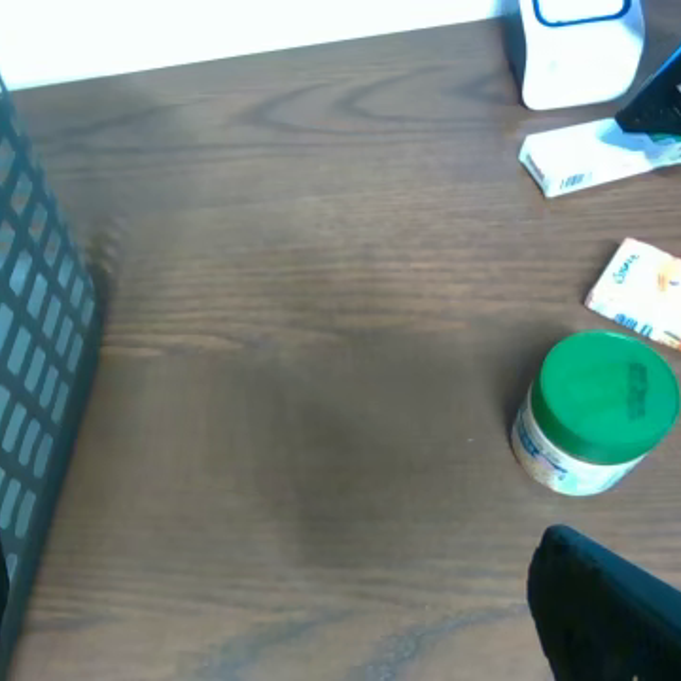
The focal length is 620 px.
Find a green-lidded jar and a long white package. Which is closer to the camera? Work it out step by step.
Green-lidded jar: pixel (596, 415), depth ~ 29.6 cm
Long white package: pixel (576, 157), depth ~ 47.1 cm
Depths: 29.6 < 47.1
Answer: green-lidded jar
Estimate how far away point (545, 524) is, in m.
0.358
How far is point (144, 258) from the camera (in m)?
0.509
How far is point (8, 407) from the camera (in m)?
0.329
